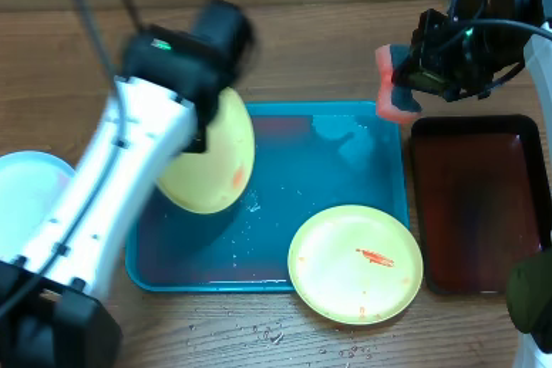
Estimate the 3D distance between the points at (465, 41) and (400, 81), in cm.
11.4
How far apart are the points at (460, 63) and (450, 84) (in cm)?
3.4
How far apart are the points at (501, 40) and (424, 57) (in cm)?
8.0
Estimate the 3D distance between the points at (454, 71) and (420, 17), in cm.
6.7
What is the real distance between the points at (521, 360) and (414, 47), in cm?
35.5
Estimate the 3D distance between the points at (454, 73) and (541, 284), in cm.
26.2
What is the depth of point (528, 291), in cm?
53.9
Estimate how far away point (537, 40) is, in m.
0.530
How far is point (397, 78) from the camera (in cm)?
76.1
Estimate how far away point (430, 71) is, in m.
0.671
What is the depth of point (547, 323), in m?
0.526
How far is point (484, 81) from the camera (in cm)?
70.7
